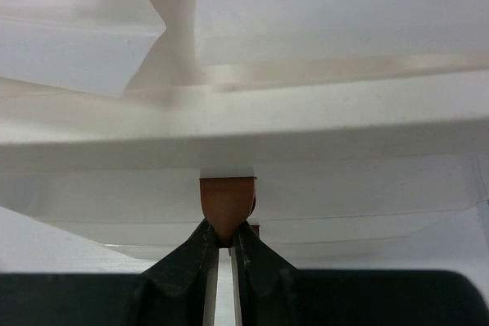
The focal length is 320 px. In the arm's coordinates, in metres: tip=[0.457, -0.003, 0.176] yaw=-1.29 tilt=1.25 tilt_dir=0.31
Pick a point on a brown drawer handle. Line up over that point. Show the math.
Brown drawer handle: pixel (227, 202)
Where the gripper would land: (224, 221)
Offset right in the image ≈ 0.005 m
Offset up in the image ≈ -0.001 m
Image right, in the arm's axes = (cos(yaw), sin(yaw)) = (cos(-1.29), sin(-1.29)) = (0.277, -0.961)
Image up, in the arm's axes = (-sin(yaw), cos(yaw)) = (0.961, 0.277)
Move = offset right * image right + offset up * image up = 0.005 * (0.277, -0.961) + (-0.001) * (0.961, 0.277) = (0.000, -0.005) m
Target = tip + move = (0.457, -0.003) + (0.000, -0.005) = (0.457, -0.008) m
Distance to move = sqrt(0.000^2 + (-0.005)^2) = 0.005 m
Lined up already (within 0.02 m)? 0.005 < 0.02, so yes
